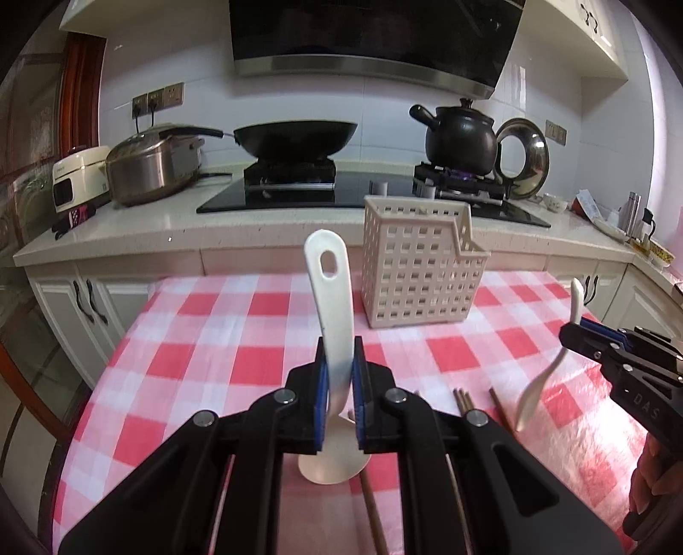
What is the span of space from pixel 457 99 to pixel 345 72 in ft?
1.462

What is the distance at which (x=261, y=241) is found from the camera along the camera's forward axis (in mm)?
389

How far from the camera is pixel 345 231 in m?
0.392

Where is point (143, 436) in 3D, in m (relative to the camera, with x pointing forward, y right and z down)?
(0.166, -0.189, 0.149)

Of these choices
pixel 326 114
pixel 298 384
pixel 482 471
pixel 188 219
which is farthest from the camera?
pixel 326 114

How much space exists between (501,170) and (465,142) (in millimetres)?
361

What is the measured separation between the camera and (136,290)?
440 mm

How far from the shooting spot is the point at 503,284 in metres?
0.433

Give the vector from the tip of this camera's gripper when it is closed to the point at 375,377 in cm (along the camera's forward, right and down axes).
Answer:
(-4.2, 1.3, -0.1)

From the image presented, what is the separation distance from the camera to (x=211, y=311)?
343mm

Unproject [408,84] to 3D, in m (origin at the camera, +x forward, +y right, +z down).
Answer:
(0.745, 0.250, -0.720)

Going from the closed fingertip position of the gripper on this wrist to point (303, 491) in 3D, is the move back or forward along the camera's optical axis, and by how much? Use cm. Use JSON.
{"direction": "forward", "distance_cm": 2.3}

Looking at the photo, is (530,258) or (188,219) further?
(530,258)

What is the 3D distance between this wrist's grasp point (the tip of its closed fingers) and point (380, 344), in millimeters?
183

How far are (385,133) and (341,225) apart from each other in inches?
26.29

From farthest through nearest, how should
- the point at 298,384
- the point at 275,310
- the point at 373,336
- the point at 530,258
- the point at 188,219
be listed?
the point at 530,258 → the point at 188,219 → the point at 275,310 → the point at 373,336 → the point at 298,384

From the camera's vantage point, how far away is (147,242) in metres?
0.365

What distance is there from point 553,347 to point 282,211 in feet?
1.577

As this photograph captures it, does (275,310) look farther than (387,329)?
Yes

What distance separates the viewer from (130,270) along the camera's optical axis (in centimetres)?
40.9

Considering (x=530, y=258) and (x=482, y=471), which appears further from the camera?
(x=530, y=258)

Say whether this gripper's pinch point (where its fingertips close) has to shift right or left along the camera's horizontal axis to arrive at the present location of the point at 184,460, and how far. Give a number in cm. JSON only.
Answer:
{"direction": "left", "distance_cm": 4.1}

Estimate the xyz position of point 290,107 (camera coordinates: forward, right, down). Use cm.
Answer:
(76.8, -17.4, -60.9)

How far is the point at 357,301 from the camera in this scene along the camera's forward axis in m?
0.379

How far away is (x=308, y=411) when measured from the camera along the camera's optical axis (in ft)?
0.238

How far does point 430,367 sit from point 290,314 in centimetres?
19.2

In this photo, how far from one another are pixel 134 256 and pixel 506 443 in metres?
0.563
